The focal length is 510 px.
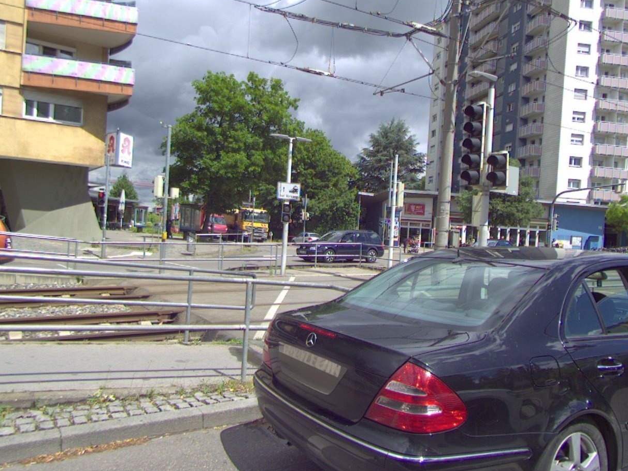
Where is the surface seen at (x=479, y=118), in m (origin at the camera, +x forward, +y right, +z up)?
(8.73, 2.75, 1.88)

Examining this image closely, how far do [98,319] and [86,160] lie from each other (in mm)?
18070

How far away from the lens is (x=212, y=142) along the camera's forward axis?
99.4 feet

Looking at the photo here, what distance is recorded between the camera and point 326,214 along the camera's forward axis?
199 feet

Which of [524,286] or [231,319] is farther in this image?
[231,319]

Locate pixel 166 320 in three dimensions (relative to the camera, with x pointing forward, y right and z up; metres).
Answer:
(8.74, -2.57, -1.42)

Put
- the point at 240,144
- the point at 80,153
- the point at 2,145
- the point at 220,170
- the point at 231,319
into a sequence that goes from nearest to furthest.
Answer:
the point at 231,319 → the point at 2,145 → the point at 80,153 → the point at 220,170 → the point at 240,144

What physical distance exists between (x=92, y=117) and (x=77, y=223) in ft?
16.2

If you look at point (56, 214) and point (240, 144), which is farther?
point (240, 144)

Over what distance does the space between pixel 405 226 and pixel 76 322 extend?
55.2 meters

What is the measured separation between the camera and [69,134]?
76.7 feet

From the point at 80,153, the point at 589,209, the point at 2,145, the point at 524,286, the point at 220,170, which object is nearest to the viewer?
the point at 524,286

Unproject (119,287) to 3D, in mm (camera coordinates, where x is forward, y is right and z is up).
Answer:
(11828, -4603, -1189)

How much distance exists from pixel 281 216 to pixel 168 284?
192 feet

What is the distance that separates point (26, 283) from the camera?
38.1 feet

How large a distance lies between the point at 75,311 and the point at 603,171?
72261 mm

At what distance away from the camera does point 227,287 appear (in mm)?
11647

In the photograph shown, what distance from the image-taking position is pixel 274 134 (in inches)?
1333

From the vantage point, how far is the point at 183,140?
30250 mm

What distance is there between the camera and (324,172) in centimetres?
6436

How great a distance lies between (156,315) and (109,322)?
2.89 feet

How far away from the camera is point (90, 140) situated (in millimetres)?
23827
